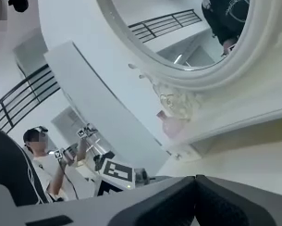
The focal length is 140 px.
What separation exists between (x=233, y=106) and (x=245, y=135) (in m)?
0.09

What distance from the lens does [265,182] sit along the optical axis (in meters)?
0.15

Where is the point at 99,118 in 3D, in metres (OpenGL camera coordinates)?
(-0.297, -0.043, -1.048)

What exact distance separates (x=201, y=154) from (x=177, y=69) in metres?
0.28

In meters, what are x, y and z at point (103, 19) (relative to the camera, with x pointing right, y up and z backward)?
(-0.161, 0.342, -0.497)

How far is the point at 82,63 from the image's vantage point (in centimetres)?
113.9

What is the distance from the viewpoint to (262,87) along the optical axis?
209 millimetres

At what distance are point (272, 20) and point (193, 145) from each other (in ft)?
1.21

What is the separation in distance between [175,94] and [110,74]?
585 mm

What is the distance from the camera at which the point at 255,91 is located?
225mm

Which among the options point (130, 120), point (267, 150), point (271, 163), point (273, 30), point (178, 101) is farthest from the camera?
point (130, 120)

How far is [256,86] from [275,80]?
0.05 metres

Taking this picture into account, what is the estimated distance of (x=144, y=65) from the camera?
483mm

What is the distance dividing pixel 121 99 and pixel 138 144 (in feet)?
1.13

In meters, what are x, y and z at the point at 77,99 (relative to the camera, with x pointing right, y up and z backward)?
(-0.468, 0.093, -1.059)

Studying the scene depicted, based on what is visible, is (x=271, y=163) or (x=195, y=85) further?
(x=195, y=85)

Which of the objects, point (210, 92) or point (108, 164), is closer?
point (108, 164)

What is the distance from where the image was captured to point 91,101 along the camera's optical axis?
3.525 feet

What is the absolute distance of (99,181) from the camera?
23.0cm

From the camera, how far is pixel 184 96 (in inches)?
17.21

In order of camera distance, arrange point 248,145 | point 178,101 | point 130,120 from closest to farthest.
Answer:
point 248,145, point 178,101, point 130,120

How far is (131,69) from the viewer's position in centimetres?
55.6
